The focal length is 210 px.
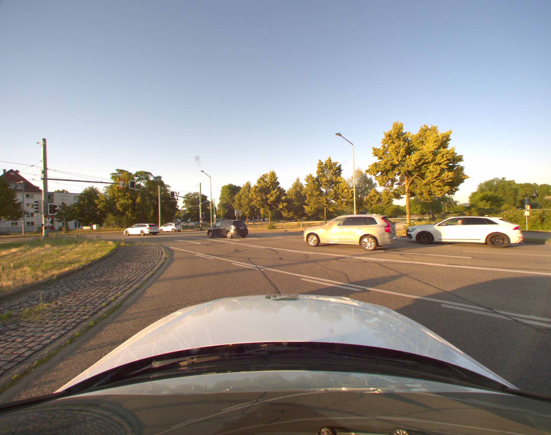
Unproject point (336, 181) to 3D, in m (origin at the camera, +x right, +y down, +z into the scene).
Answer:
(7.12, -4.30, 25.67)

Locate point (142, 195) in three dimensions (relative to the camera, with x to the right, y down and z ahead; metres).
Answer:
(-27.68, -4.10, 41.56)

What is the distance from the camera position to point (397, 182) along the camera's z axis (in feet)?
69.5

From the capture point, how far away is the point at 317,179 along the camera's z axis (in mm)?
25957

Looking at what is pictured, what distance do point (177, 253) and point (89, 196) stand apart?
52.2 meters

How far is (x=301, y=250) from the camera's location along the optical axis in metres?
9.99

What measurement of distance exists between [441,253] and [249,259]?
815 cm

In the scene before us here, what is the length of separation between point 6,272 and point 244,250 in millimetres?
7440

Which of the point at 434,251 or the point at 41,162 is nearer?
the point at 434,251

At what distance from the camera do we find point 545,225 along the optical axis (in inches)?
697

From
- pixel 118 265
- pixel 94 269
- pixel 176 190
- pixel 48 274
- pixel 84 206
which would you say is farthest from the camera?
pixel 84 206

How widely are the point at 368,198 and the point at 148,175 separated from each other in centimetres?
5104

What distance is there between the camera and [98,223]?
1855 inches

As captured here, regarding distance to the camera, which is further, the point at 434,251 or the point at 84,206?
the point at 84,206

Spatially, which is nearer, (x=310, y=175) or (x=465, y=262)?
(x=465, y=262)

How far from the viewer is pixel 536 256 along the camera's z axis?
7.88 metres

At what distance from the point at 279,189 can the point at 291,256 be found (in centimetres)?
2610

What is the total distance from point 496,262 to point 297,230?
20997 mm

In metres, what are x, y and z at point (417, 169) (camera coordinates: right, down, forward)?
(11.14, -3.73, 16.67)

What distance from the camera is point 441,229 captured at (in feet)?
38.5

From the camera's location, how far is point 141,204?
39.2 meters

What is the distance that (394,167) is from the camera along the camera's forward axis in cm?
1905

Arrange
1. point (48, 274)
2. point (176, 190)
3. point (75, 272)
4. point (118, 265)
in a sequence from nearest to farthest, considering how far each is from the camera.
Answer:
point (48, 274) → point (75, 272) → point (118, 265) → point (176, 190)
